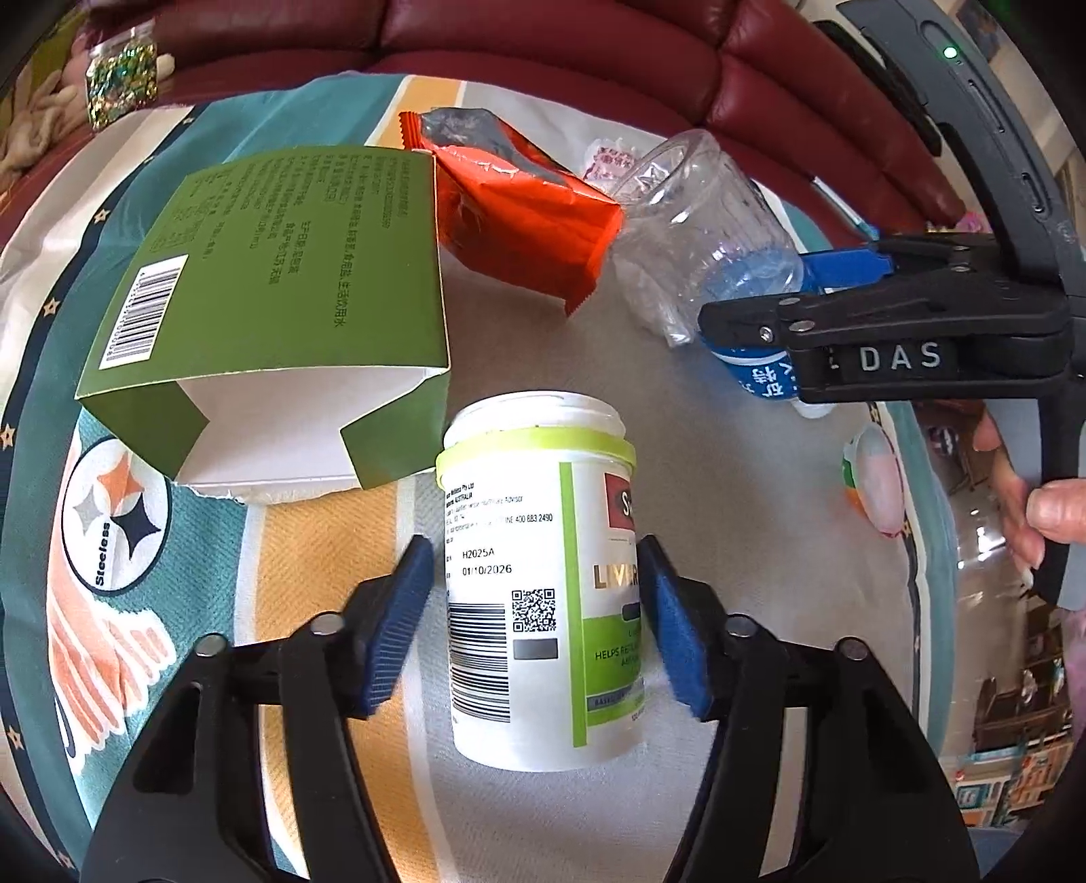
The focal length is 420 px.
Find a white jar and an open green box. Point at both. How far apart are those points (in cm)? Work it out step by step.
White jar: pixel (544, 598), depth ≈ 8.2 cm
Open green box: pixel (286, 299), depth ≈ 7.6 cm
Gap across the image ≈ 8.5 cm
Depth gap = 8.2 - 7.6 = 0.6 cm
Straight-line distance = sqrt(gap across the image^2 + depth gap^2) = sqrt(8.5^2 + 0.6^2) = 8.5 cm
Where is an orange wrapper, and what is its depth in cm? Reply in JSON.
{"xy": [523, 218], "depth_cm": 12.1}
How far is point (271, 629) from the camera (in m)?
0.097
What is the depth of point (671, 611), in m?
0.084
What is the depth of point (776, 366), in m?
0.164
